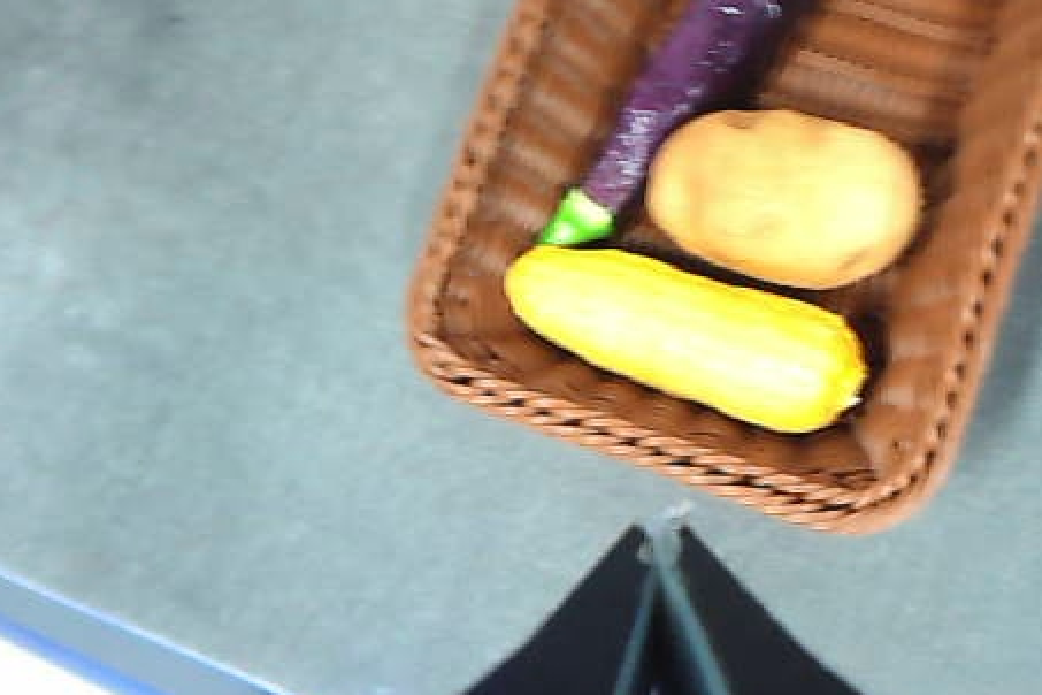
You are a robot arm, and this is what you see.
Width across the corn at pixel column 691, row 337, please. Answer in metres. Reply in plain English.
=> The width across the corn at pixel column 691, row 337 works out to 0.043 metres.
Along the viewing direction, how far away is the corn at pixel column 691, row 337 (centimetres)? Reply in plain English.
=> Relative to the camera, the corn at pixel column 691, row 337 sits at a depth of 35.3 centimetres.
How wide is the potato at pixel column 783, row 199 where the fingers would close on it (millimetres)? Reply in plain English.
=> The physical width of the potato at pixel column 783, row 199 comes out to 57 millimetres.
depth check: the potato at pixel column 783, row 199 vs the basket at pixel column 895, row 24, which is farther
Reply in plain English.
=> When the potato at pixel column 783, row 199 and the basket at pixel column 895, row 24 are compared by camera distance, the farther is the basket.
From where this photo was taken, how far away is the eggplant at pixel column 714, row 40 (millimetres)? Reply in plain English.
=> From the viewpoint of this photo, the eggplant at pixel column 714, row 40 is 369 millimetres away.
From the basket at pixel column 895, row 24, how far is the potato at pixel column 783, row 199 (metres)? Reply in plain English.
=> Straight-line distance, the basket at pixel column 895, row 24 to the potato at pixel column 783, row 199: 0.114 metres.
